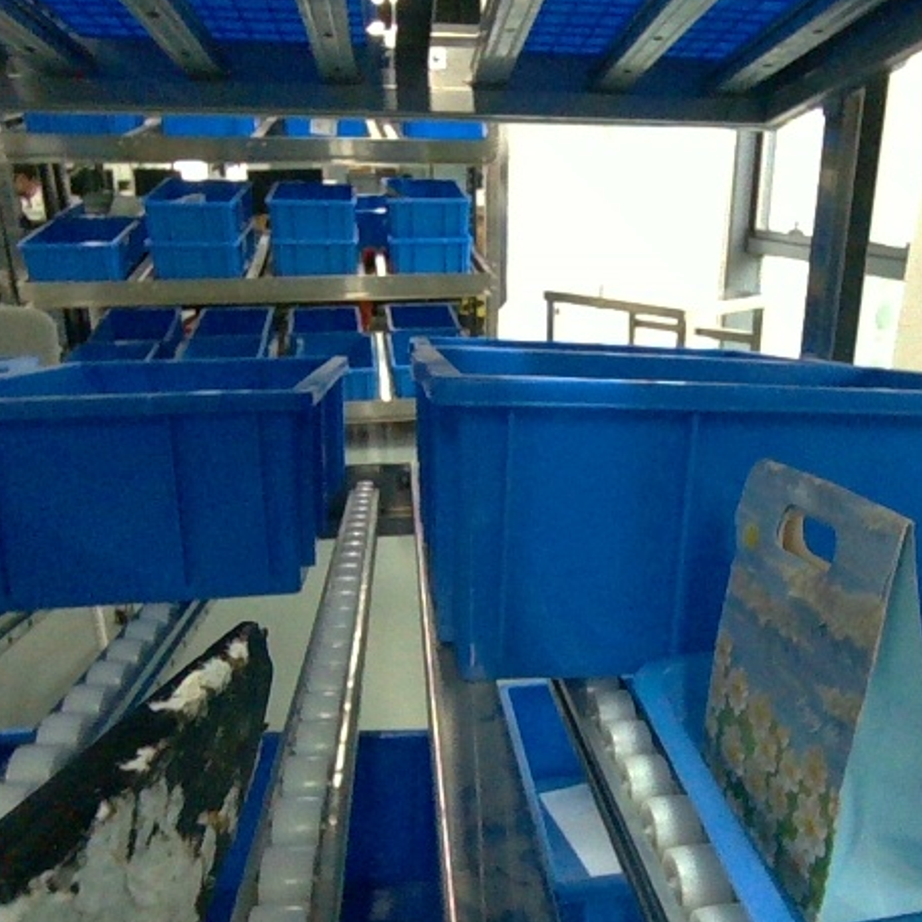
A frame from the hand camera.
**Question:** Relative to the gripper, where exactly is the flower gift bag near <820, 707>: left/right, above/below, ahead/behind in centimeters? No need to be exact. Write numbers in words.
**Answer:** ten centimetres to the right / seventeen centimetres down / fourteen centimetres forward

